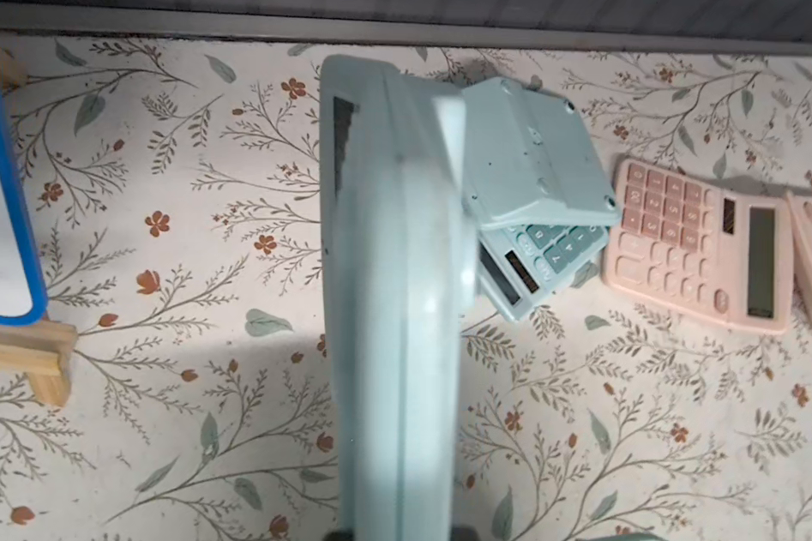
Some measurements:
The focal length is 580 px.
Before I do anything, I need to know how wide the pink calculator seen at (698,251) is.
0.142 meters
